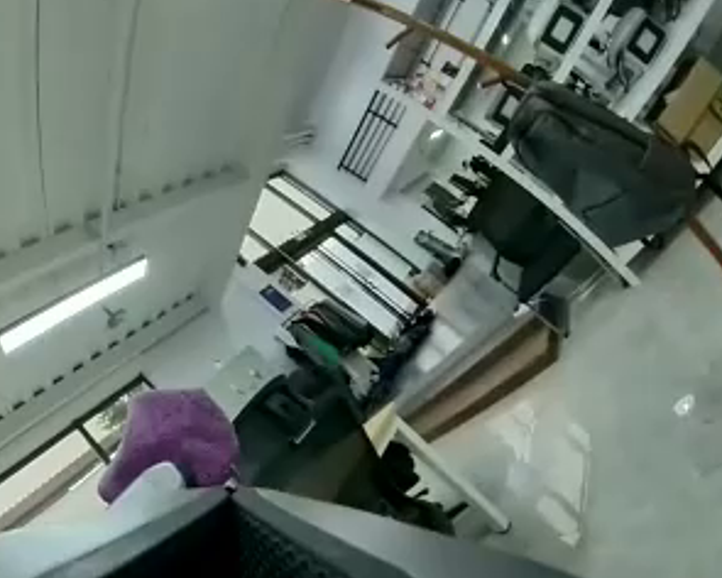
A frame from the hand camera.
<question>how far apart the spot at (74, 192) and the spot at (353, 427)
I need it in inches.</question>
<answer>Roughly 85 in.</answer>
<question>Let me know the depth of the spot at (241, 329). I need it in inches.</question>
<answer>I'd say 184 in.</answer>
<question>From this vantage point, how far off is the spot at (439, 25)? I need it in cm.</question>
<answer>Looks like 234 cm.</answer>
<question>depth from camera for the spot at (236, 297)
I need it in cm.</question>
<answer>I'd estimate 501 cm.</answer>
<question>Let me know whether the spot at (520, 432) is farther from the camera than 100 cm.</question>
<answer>yes</answer>
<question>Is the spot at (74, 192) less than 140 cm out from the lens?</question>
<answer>no</answer>
